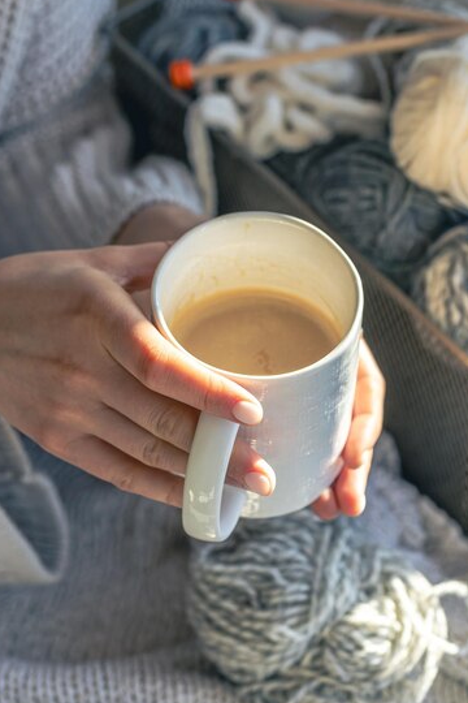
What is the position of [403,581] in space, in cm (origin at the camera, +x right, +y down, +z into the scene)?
(11, 15, 68)

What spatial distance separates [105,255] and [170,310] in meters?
0.08

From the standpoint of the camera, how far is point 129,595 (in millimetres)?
765

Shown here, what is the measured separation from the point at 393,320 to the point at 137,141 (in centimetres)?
37

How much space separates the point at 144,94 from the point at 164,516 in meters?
0.39

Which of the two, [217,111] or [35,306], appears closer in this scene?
[35,306]

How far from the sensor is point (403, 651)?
65 centimetres

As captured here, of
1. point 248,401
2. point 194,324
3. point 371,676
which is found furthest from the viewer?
point 371,676

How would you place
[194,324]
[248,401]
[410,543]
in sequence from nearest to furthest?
[248,401], [194,324], [410,543]

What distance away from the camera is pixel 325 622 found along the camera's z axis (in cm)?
66

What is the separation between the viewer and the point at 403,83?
2.60 feet

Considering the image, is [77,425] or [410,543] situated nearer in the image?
[77,425]

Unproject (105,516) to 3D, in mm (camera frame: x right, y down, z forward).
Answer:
(-103, 132, 815)

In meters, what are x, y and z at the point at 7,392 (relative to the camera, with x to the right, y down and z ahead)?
(-0.13, 0.02, 0.60)

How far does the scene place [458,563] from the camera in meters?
0.80

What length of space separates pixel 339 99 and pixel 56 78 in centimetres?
23

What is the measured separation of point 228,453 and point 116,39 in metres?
0.59

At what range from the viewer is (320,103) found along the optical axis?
0.83 metres

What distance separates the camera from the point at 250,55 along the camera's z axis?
2.84ft

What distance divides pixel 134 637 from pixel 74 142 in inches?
16.1

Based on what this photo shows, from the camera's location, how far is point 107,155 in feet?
2.83

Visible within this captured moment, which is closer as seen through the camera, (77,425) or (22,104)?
(77,425)

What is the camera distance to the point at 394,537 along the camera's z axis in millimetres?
775
